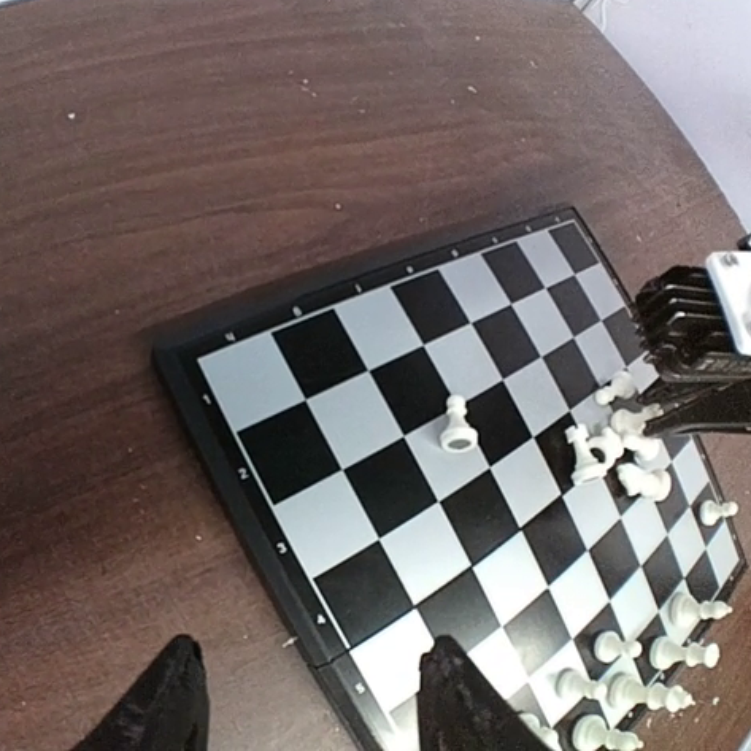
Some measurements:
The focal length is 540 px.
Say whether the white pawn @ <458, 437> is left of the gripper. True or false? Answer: false
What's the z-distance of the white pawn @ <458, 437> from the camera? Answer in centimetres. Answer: 21.5
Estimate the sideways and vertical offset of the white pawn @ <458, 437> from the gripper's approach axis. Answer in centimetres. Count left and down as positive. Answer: [-5.9, 2.2]
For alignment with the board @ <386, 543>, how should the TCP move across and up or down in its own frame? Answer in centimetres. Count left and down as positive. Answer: [-2.9, 5.6]
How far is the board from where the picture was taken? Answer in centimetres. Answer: 20.6
